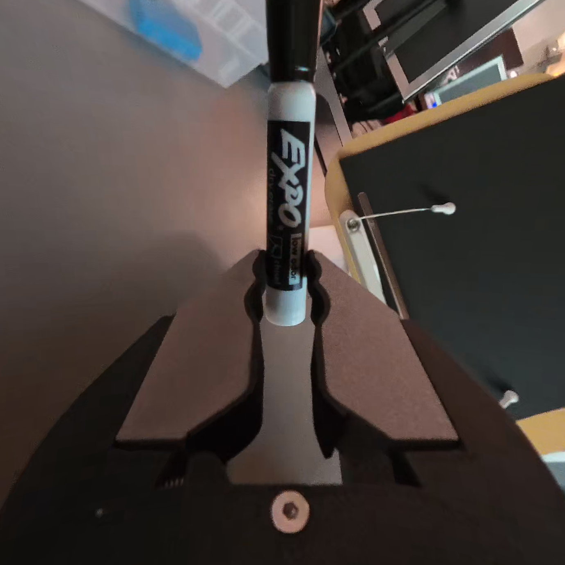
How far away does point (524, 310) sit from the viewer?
0.304 m

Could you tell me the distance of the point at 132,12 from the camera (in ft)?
0.845

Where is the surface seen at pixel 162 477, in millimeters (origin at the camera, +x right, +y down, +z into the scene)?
(-21, 34, 58)

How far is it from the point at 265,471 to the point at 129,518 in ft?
0.773

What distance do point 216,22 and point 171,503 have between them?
333mm

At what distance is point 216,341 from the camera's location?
3.41 inches

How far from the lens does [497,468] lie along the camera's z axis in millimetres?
58

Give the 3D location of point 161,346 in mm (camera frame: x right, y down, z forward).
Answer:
(-31, 17, 85)

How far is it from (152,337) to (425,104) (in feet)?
6.171

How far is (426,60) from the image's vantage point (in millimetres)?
666

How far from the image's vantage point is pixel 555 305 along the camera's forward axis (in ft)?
0.989

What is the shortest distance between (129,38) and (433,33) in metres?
0.646

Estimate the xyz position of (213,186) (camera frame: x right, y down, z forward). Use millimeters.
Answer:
(-61, -84, 296)

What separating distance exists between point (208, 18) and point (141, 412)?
0.313 m

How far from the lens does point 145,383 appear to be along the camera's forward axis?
0.246ft

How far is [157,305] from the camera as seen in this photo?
223mm

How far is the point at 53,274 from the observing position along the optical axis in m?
0.181
